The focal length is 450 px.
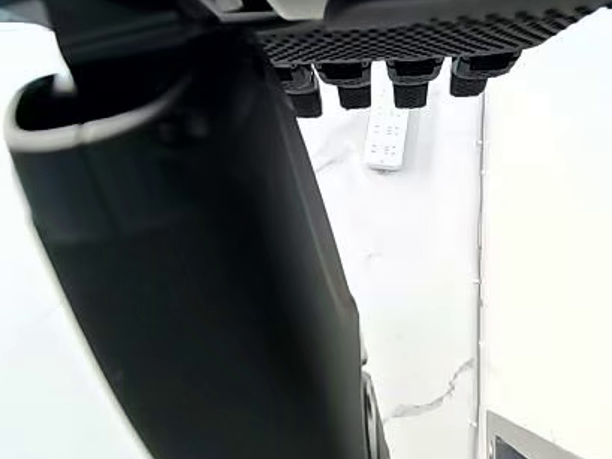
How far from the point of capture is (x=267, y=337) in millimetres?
59

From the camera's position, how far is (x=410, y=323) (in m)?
0.721

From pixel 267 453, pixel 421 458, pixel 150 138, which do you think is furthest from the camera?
pixel 421 458

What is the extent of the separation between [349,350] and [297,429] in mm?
14

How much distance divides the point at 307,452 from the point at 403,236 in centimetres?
71.3

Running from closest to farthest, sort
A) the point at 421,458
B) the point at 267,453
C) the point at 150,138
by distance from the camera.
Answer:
1. the point at 150,138
2. the point at 267,453
3. the point at 421,458

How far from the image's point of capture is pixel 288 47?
0.241 feet

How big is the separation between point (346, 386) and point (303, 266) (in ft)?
0.077

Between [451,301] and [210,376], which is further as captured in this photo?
[451,301]

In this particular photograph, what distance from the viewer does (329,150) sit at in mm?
838

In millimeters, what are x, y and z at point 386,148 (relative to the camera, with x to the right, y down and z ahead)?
(146, -145, 793)

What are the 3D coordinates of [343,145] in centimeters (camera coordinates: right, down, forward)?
(7.0, -15.7, 83.6)

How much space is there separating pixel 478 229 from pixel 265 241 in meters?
0.744

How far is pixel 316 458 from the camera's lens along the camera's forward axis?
70 mm

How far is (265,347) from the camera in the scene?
5.9 centimetres

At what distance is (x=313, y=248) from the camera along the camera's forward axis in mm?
62

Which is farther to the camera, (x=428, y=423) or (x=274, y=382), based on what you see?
(x=428, y=423)

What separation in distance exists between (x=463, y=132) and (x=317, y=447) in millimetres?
805

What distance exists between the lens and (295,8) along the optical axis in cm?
5.2

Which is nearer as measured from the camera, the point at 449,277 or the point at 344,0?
the point at 344,0

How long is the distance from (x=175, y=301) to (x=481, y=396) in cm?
71.2

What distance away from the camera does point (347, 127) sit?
33.24 inches

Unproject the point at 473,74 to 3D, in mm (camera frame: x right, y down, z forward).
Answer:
(46, -43, 116)
